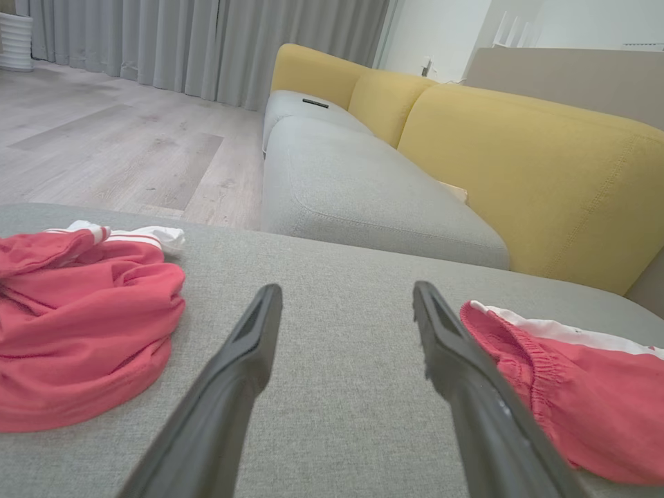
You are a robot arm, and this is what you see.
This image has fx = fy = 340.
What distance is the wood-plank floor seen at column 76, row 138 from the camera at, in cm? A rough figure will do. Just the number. 158
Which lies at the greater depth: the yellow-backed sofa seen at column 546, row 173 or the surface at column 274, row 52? surface at column 274, row 52
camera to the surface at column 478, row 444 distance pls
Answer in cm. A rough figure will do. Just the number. 6
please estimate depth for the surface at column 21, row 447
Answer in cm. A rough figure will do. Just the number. 16
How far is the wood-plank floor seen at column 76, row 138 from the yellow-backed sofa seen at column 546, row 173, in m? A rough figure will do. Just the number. 1.90
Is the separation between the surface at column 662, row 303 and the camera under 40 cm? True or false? false
